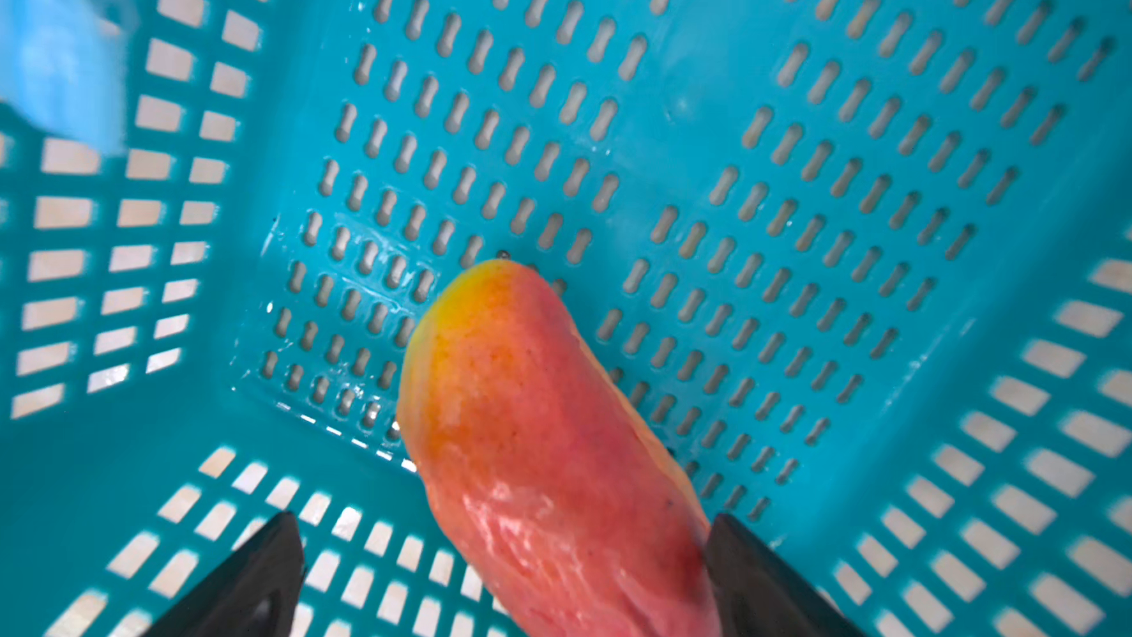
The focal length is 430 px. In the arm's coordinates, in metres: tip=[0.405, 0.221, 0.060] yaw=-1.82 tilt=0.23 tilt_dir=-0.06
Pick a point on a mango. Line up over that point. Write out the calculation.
Mango: at (564, 501)
Where the gripper would land: (512, 544)
Error right in the picture ≈ 0.011 m
Error up in the picture ≈ 0.013 m
Picture right, in the arm's axes = (cos(yaw), sin(yaw)) = (cos(-1.82), sin(-1.82)) = (-0.247, -0.969)
Picture up, in the arm's axes = (-sin(yaw), cos(yaw)) = (0.969, -0.247)
Move = error right × picture right + error up × picture up = 0.011 × (-0.247, -0.969) + 0.013 × (0.969, -0.247) = (0.010, -0.014) m
Target = tip + move = (0.405, 0.221) + (0.010, -0.014) = (0.415, 0.207) m
Length of the move = √(0.010² + (-0.014)²) = 0.017 m
Lined up before the move (within 0.02 m)? 0.017 < 0.02, so yes
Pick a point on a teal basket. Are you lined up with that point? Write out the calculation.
Teal basket: at (793, 144)
Where the gripper would land: (512, 544)
Error right in the picture ≈ 0.074 m
Error up in the picture ≈ 0.084 m
Picture right, in the arm's axes = (cos(yaw), sin(yaw)) = (cos(-1.82), sin(-1.82)) = (-0.247, -0.969)
Picture up, in the arm's axes = (-sin(yaw), cos(yaw)) = (0.969, -0.247)
Move = error right × picture right + error up × picture up = 0.074 × (-0.247, -0.969) + 0.084 × (0.969, -0.247) = (0.063, -0.092) m
Target = tip + move = (0.405, 0.221) + (0.063, -0.092) = (0.468, 0.129) m
Length of the move = √(0.063² + (-0.092)²) = 0.112 m
Lined up (within 0.02 m)? 0.112 ≥ 0.02, so no
